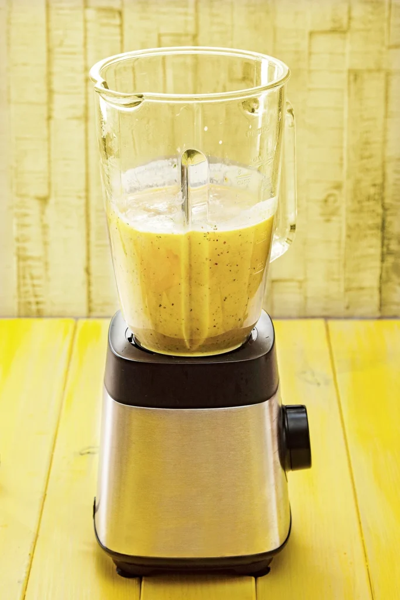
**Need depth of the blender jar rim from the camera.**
783 millimeters

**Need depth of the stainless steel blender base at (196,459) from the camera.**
872 millimeters

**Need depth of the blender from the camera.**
851 millimeters

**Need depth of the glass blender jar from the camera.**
818 millimeters

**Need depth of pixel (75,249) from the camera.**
1287 millimeters

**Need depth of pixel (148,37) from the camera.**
1204 millimeters

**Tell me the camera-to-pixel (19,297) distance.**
1306 millimeters

